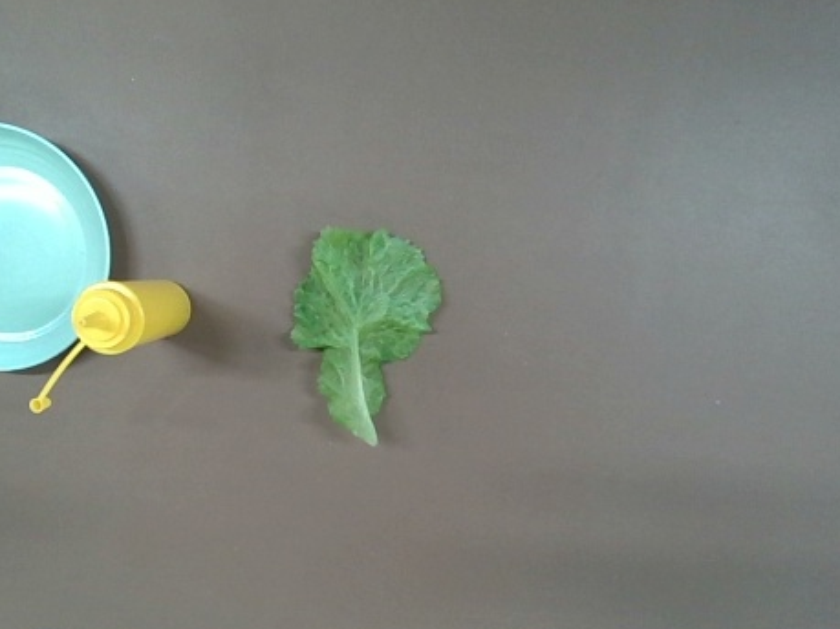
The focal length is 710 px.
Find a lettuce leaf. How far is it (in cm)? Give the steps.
Position in the image: (365, 311)
Opposite edges: (321, 394), (395, 236)
Apparent span = √((395 − 321)² + (394 − 236)²) = 174 px
True span ≈ 14.1 cm
Distance = focal length × true span ÷ apparent span = 710 × 14.1 ÷ 174 = 57.5 cm
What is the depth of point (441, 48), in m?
0.547
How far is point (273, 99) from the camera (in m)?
0.562
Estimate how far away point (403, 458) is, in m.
0.608
